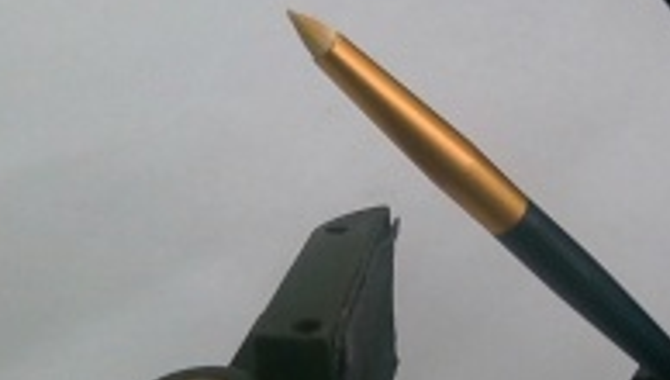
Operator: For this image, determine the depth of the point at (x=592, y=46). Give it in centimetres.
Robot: About 39.2 centimetres
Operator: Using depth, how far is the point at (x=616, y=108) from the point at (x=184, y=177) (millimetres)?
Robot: About 239 millimetres
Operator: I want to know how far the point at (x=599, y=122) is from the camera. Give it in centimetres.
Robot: About 35.8 centimetres
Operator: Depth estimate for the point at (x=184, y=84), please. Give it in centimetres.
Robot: About 24.5 centimetres
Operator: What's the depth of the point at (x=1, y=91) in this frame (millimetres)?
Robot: About 214 millimetres
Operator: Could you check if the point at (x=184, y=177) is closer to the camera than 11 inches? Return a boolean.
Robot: True
